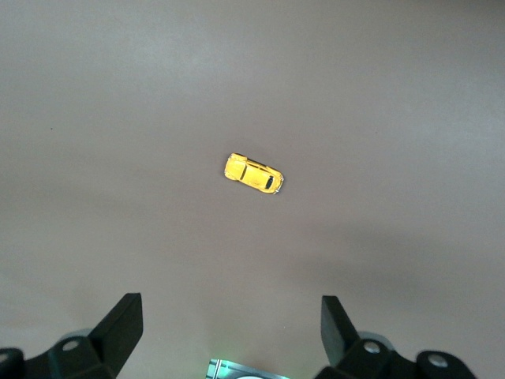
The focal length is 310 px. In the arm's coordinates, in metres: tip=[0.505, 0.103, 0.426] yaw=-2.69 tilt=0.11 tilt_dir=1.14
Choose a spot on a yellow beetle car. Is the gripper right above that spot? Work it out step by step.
Yellow beetle car: at (260, 177)
Spot straight below the gripper: (264, 183)
Error right in the picture ~ -0.006 m
Error up in the picture ~ 0.012 m
Picture right, in the arm's axes = (cos(yaw), sin(yaw)) = (cos(-2.69), sin(-2.69)) = (-0.900, -0.436)
Picture up, in the arm's axes = (-sin(yaw), cos(yaw)) = (0.436, -0.900)
Move = error right * picture right + error up * picture up = -0.006 * (-0.900, -0.436) + 0.012 * (0.436, -0.900) = (0.011, -0.008) m
New position = tip + move = (0.505, 0.103) + (0.011, -0.008) = (0.516, 0.095) m
Length of the move = sqrt(0.011**2 + (-0.008)**2) = 0.014 m
Lined up (within 0.02 m)? 0.014 < 0.02, so yes
